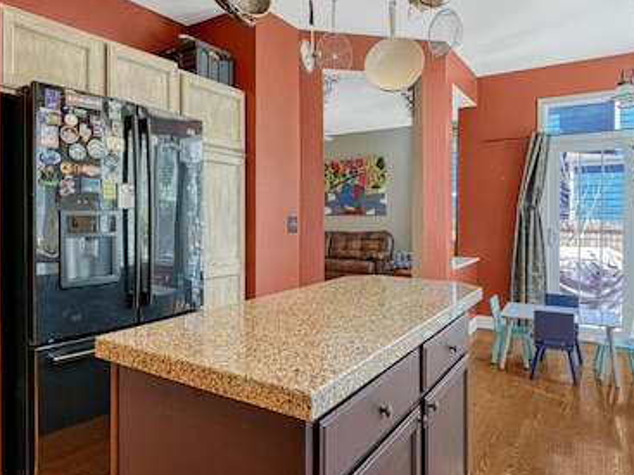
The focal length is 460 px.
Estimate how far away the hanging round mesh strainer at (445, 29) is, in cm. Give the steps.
Opposite edges: (443, 7), (443, 55)
Real size ≈ 20.1 cm
Apparent size = 55 − 7 = 48 px
Distance = focal length × real size / apparent size = 460 × 20.1 / 48 = 192.6 cm
